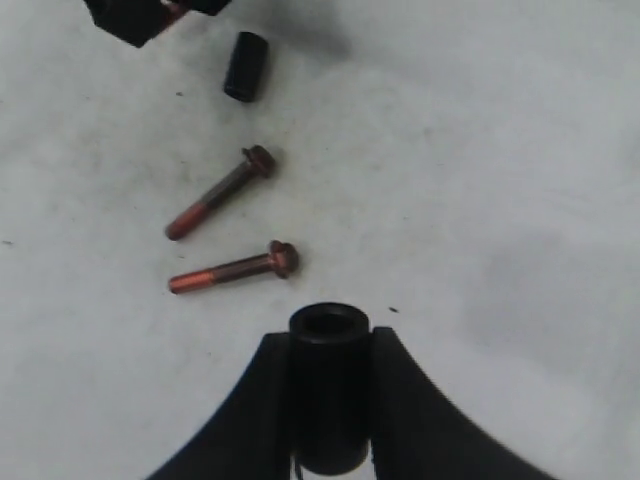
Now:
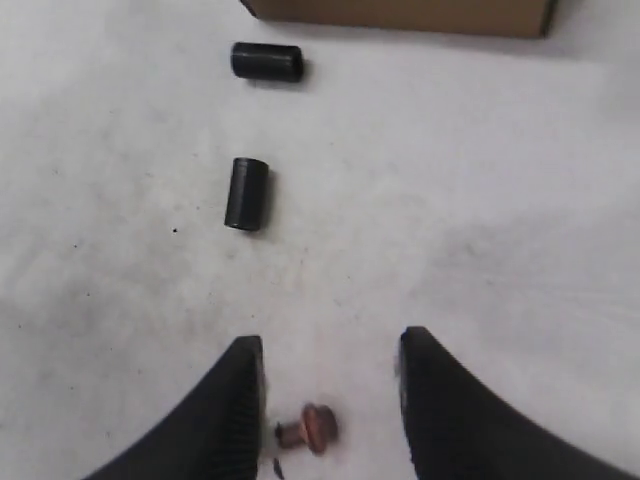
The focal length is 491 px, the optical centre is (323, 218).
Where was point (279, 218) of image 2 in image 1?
[272, 93]
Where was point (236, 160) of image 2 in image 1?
[241, 33]
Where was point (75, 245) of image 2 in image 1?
[87, 97]
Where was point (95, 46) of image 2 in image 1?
out of view
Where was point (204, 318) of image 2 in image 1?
[196, 170]
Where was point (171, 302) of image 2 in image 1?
[169, 154]
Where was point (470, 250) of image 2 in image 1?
[428, 134]
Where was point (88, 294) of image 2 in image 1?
[94, 141]
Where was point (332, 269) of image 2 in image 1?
[312, 139]
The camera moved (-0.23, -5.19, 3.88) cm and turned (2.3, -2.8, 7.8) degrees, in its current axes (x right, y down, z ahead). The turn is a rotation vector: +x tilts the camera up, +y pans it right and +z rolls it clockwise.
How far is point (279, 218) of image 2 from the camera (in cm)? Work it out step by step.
Match in image 1: (272, 93)
Lens distortion: small
Corrected for the turn = (272, 93) rotated by (-2.3, 2.8, -7.8) degrees = (282, 121)
Parallax in y = 121 − 218 = -97 px
Pixels from centre = 121 − 218 = -97 px
Depth = (focal length × move down − pixels from centre × move ahead) / parallax = (491 × (-5.19) − (-97) × 3.88) / (-97) = (-2548.29 − (-376.36)) / (-97) = -2171.93 / (-97) = 22.4 cm
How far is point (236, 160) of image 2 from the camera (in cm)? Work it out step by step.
Match in image 1: (241, 33)
Lens distortion: small
Corrected for the turn = (241, 33) rotated by (-2.3, 2.8, -7.8) degrees = (244, 67)
Parallax in y = 67 − 160 = -93 px
Pixels from centre = 67 − 218 = -151 px
Depth = (focal length × move down − pixels from centre × move ahead) / parallax = (491 × (-5.19) − (-151) × 3.88) / (-93) = (-2548.29 − (-585.88)) / (-93) = -1962.41 / (-93) = 21.1 cm
